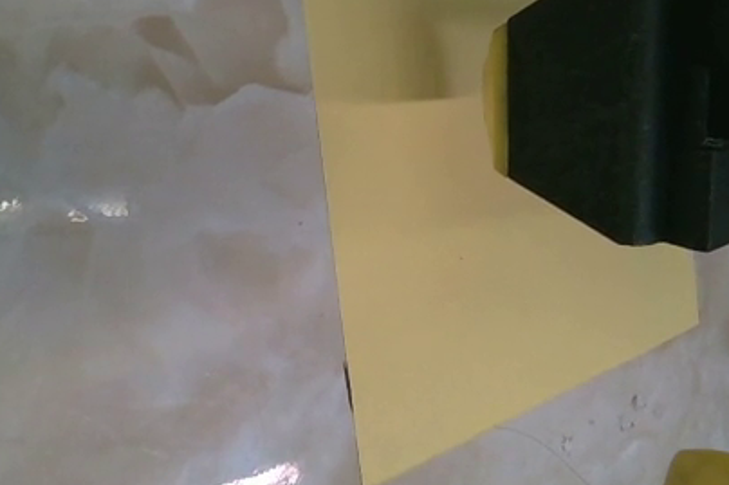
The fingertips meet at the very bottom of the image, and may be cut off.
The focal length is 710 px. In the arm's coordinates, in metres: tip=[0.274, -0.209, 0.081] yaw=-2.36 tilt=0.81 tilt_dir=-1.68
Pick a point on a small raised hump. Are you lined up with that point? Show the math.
Small raised hump: at (433, 73)
Where the gripper would land if lowered straight down: (101, 392)
Gap right in the image ≈ 0.097 m
Gap up in the image ≈ 0.080 m
Image right, in the arm's axes = (cos(yaw), sin(yaw)) = (cos(-2.36), sin(-2.36)) = (-0.710, -0.704)
Image up, in the arm's axes = (-sin(yaw), cos(yaw)) = (0.704, -0.710)
Move = gap right × image right + gap up × image up = 0.097 × (-0.710, -0.704) + 0.080 × (0.704, -0.710) = (-0.013, -0.125) m
Target = tip + move = (0.274, -0.209) + (-0.013, -0.125) = (0.261, -0.334) m
Distance to move = √((-0.013)² + (-0.125)²) = 0.126 m
Lined up (within 0.02 m)? 0.126 ≥ 0.02, so no
